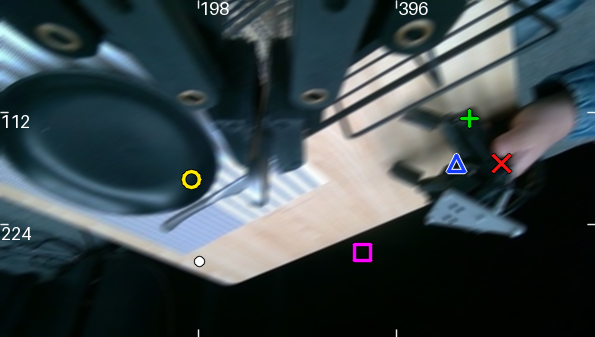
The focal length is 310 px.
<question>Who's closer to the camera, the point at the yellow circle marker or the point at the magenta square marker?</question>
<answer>For the point at the yellow circle marker versus the point at the magenta square marker, closer to the camera is the point at the yellow circle marker.</answer>
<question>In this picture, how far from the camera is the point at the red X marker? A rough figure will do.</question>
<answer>The camera sees the point at the red X marker at a depth of 32cm.</answer>
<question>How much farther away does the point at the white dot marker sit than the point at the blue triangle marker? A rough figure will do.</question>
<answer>From the camera, the point at the white dot marker is more distant than the point at the blue triangle marker by 22cm.</answer>
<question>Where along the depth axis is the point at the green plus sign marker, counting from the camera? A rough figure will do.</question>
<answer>Relative to the camera, the point at the green plus sign marker sits at a depth of 31cm.</answer>
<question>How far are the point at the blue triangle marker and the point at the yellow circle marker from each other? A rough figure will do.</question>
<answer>As the crow flies, the point at the blue triangle marker to the point at the yellow circle marker is 32cm.</answer>
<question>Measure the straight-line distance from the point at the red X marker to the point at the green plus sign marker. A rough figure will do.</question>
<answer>The straight-line distance between the point at the red X marker and the point at the green plus sign marker is 6cm.</answer>
